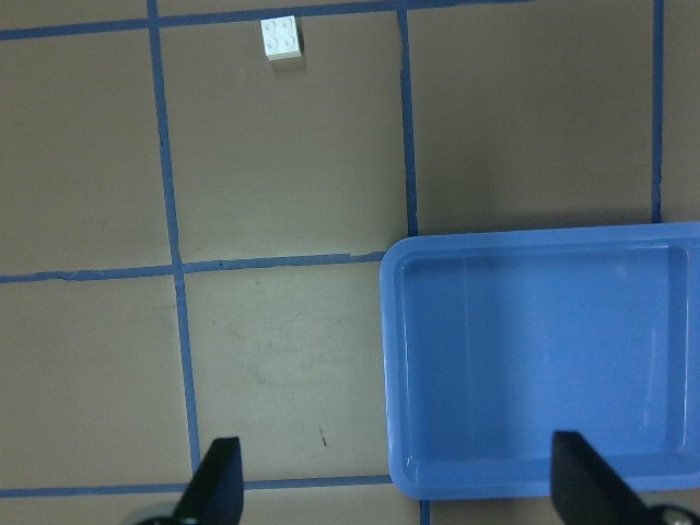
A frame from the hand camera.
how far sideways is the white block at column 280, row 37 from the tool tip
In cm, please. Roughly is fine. 8 cm to the left
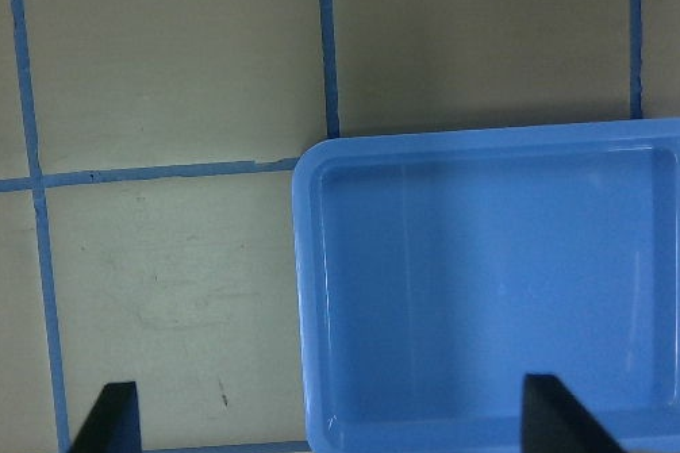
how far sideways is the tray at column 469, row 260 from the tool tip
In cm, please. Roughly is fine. 14 cm to the right
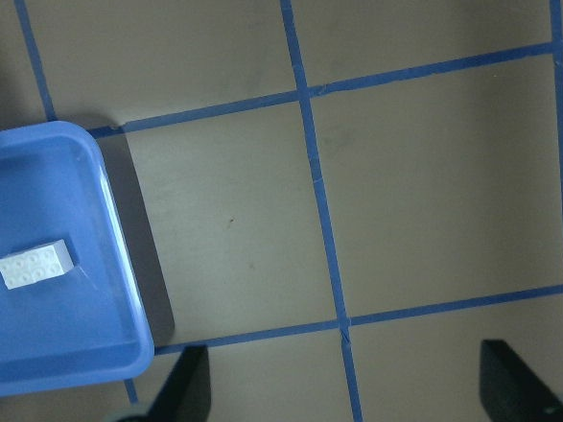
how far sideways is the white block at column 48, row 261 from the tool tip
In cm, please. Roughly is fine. 27 cm to the left
